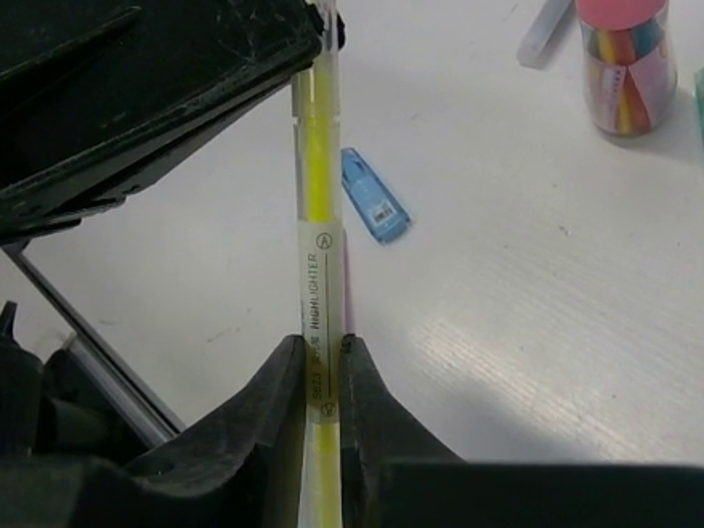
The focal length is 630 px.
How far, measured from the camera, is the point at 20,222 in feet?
0.450

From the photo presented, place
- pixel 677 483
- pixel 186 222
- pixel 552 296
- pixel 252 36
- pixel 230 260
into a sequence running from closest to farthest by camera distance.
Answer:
1. pixel 677 483
2. pixel 252 36
3. pixel 552 296
4. pixel 230 260
5. pixel 186 222

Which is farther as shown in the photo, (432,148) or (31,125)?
(432,148)

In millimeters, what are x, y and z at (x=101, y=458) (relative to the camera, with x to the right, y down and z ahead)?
(-167, 130, 415)

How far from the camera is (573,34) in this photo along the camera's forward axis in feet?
1.385

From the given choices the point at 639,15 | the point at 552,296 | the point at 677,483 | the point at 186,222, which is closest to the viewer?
the point at 677,483

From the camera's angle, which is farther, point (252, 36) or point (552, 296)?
point (552, 296)

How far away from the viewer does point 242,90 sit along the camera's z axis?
0.125 meters

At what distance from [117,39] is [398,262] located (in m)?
0.295

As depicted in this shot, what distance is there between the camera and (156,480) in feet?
0.223

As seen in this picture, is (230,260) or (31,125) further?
(230,260)

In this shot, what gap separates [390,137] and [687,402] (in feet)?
0.842

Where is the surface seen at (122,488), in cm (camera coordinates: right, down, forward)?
(-1.3, 1.3, 3.6)

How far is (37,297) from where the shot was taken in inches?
21.37

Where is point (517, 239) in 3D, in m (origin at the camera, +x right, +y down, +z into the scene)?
(0.099, -0.014, 0.379)

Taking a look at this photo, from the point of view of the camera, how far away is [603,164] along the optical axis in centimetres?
37.5

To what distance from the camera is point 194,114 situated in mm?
126

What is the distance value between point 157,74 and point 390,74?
375 millimetres

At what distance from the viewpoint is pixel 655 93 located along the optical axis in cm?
34.2

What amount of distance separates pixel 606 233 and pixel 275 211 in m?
0.234

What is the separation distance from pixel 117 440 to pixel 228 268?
14.2cm

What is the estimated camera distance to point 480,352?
36.0cm

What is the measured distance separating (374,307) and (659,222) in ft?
0.567
